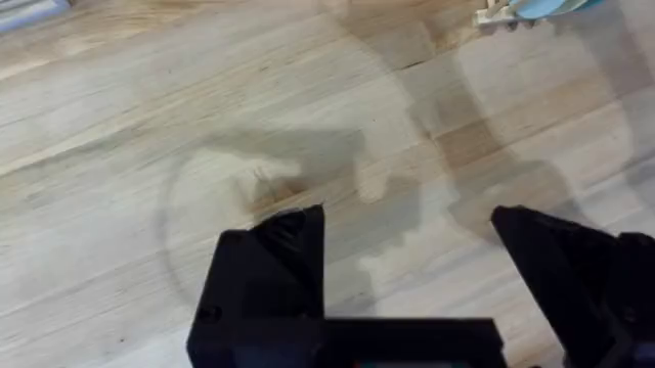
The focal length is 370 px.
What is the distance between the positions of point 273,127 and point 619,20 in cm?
46.1

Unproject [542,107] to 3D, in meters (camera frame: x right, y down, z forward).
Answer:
(0.274, -0.100, 0.467)

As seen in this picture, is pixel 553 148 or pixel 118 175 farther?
pixel 553 148

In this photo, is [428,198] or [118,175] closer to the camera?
[118,175]

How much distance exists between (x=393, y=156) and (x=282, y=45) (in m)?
0.181

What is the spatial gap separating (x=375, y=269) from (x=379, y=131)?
0.165 m

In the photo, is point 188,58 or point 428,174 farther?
point 428,174

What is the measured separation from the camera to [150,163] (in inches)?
16.17

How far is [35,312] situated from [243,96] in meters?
0.323

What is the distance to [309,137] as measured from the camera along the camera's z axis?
0.432m

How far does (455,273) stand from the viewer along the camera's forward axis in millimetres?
458

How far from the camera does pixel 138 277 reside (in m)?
0.413

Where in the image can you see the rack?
(500,13)

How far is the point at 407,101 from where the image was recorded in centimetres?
44.5

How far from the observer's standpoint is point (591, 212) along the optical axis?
0.479m

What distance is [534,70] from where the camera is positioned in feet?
1.523

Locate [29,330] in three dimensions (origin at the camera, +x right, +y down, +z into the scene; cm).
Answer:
(-31.7, 15.3, 40.0)

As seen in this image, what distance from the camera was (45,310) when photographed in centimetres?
40.1
